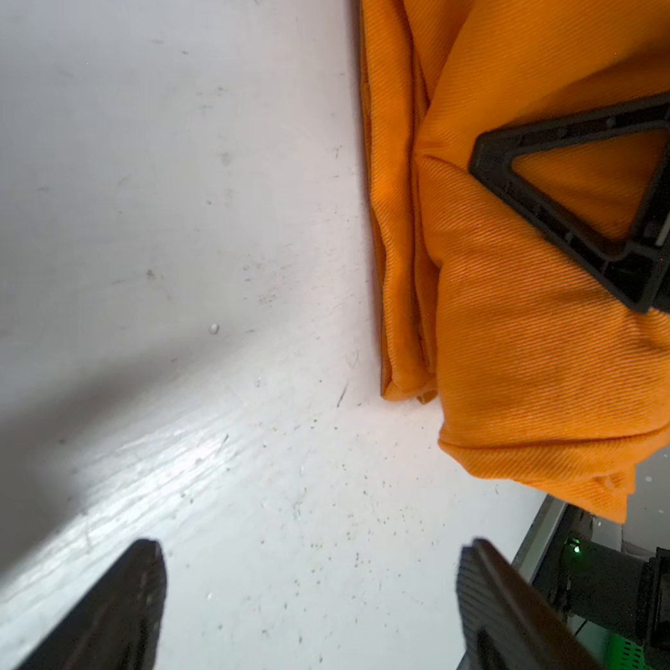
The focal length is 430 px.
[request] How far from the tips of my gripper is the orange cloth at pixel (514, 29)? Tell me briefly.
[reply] 15.4 cm away.
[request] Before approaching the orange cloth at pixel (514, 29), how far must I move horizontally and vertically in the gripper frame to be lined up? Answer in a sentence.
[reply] It's 6.3 cm right and 10.1 cm up in the gripper's frame.
